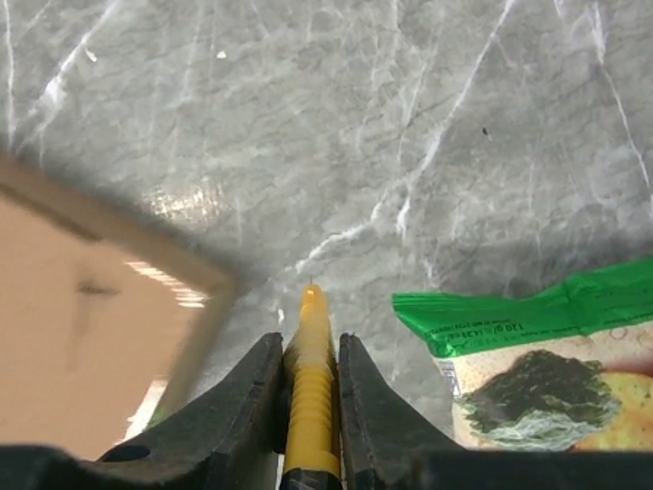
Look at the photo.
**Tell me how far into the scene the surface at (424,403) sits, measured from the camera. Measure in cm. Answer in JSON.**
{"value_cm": 33.8}

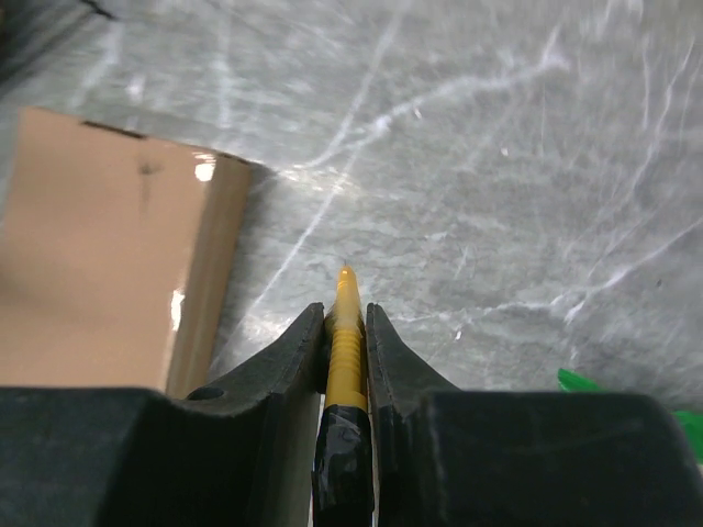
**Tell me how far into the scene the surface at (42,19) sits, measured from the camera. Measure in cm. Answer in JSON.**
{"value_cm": 41.1}

